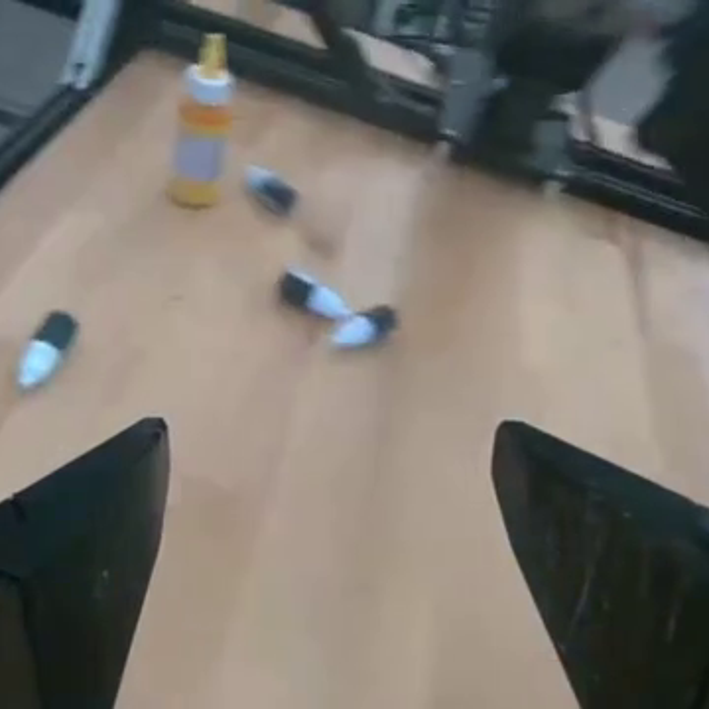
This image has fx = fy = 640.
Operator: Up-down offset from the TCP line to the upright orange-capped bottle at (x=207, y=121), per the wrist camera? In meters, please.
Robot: 0.051 meters up
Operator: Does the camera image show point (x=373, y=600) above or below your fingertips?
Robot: below
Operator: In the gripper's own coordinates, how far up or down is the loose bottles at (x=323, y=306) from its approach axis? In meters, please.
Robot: 0.062 meters down
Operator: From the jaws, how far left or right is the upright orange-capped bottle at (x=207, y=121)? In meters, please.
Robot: 0.055 meters left
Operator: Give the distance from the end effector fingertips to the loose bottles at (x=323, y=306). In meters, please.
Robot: ~0.311 meters
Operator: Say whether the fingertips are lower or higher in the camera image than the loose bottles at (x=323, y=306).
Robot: lower
